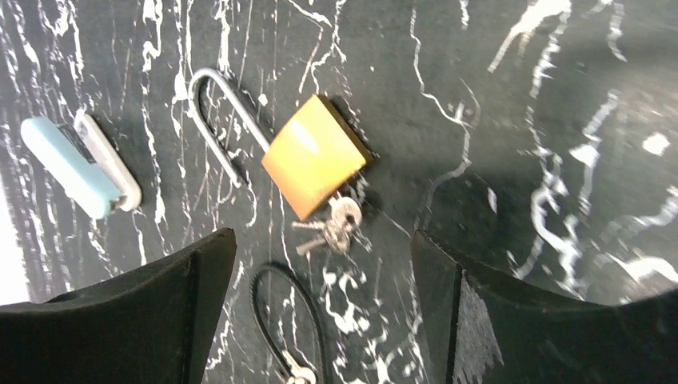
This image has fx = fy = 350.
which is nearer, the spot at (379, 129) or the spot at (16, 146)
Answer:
The spot at (379, 129).
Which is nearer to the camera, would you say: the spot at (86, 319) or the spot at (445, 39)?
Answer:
The spot at (86, 319).
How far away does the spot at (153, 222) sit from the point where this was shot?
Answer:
30.9 centimetres.
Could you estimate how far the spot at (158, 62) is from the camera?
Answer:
25.7 centimetres.
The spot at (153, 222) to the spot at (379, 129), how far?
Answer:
23.5 centimetres.
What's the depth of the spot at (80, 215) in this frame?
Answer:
38.6 centimetres.
